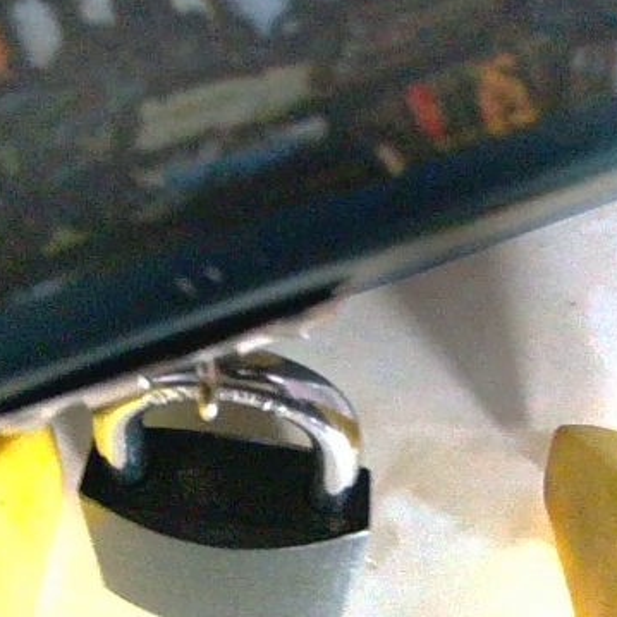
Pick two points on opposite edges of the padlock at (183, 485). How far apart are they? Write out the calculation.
Actual span ≈ 3.3 cm
Opposite edges: (81, 485), (368, 485)
Span in pixels = 368 − 81 = 287 px
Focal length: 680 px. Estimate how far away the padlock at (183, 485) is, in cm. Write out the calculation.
Depth = focal length × actual span ÷ span in pixels = 680 × 3.3 ÷ 287 = 7.8 cm
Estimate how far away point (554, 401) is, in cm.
10.0
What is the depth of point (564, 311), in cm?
10.3
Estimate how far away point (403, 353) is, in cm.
10.2
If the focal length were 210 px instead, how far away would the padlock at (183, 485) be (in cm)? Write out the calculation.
Depth = focal length × actual span ÷ span in pixels = 210 × 3.3 ÷ 287 = 2.4 cm
